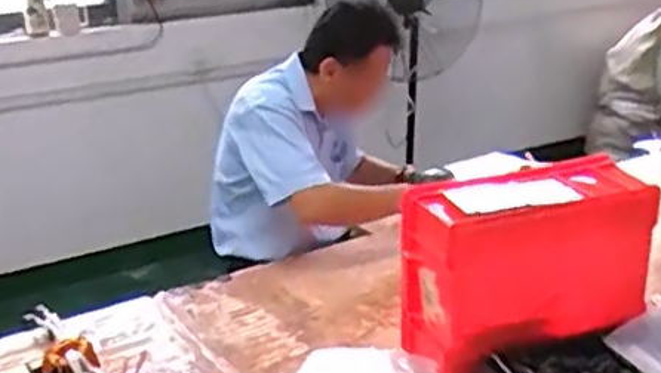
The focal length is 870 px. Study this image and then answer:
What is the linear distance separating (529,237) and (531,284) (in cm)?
8.6

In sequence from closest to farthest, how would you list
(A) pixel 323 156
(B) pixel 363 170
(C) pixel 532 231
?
(C) pixel 532 231
(A) pixel 323 156
(B) pixel 363 170

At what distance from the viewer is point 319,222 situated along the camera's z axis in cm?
189.4

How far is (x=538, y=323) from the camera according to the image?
4.499 ft

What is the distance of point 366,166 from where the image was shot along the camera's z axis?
2.288 meters

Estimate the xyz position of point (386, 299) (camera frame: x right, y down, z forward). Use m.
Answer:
(0.106, 0.215, 1.647)

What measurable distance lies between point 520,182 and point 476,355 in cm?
29.6

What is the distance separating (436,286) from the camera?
4.399 feet

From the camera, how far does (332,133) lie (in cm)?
197.2

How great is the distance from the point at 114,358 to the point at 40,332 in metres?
0.199

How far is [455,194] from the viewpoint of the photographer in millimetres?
1395

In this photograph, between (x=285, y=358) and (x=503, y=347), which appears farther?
(x=285, y=358)

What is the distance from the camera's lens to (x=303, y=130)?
6.099 feet

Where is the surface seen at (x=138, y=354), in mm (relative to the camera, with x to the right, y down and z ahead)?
(-326, 286, 1479)

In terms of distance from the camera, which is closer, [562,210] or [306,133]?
[562,210]

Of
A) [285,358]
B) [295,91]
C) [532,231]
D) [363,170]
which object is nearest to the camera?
[532,231]

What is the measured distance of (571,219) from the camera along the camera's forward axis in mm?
1328

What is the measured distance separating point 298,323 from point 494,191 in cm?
45.6

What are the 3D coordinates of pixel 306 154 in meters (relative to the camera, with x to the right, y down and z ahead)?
(-0.049, -0.064, 1.763)

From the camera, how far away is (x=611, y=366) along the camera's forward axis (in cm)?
134.0

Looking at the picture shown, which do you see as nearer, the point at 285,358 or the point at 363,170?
the point at 285,358

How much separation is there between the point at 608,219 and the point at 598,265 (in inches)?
2.97

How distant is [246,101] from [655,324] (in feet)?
3.112
